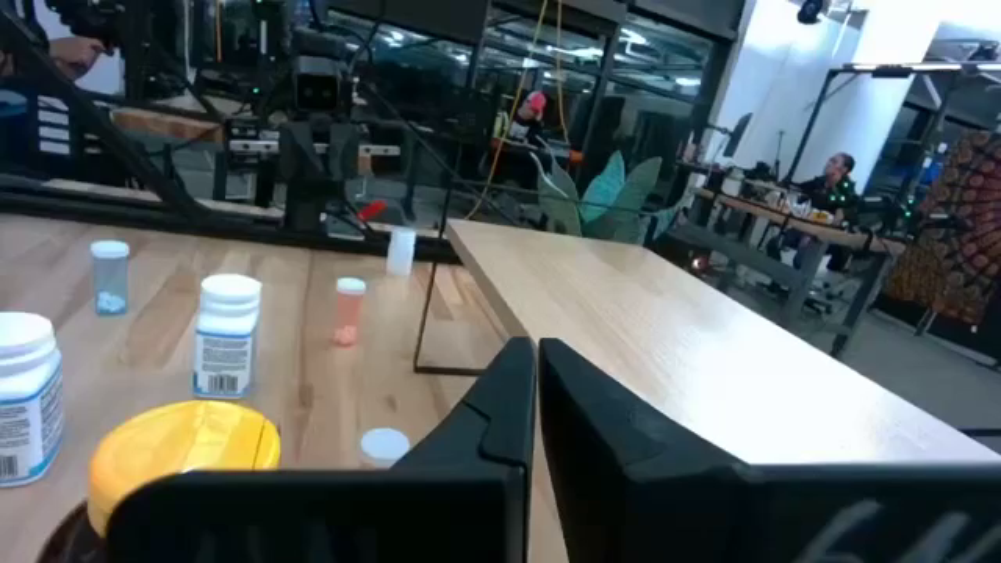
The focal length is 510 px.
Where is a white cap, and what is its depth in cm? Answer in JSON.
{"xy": [105, 249], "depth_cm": 43.5}
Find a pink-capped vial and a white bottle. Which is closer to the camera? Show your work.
Pink-capped vial: pixel (349, 283), depth ≈ 47.7 cm
White bottle: pixel (28, 352), depth ≈ 25.7 cm
Compare the depths: 25.7 < 47.7
Answer: white bottle
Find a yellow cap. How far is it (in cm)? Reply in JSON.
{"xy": [196, 435], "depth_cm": 14.6}
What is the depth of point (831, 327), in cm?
346.2
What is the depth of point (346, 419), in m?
0.385
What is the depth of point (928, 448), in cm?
21.8
